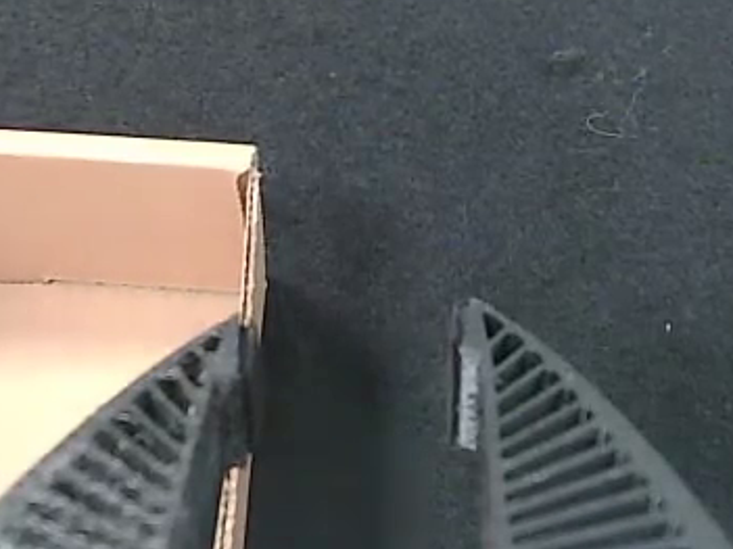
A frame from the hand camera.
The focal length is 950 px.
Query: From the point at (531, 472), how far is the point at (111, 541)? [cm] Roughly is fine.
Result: I get 5 centimetres.
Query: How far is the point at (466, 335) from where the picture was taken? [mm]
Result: Looks like 134 millimetres.
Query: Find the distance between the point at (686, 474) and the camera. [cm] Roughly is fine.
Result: Approximately 21 centimetres.
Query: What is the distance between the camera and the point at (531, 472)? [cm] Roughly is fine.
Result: It's about 11 centimetres away.
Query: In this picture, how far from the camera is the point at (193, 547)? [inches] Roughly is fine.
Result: It's about 4 inches away.
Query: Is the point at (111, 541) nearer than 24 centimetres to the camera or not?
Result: Yes
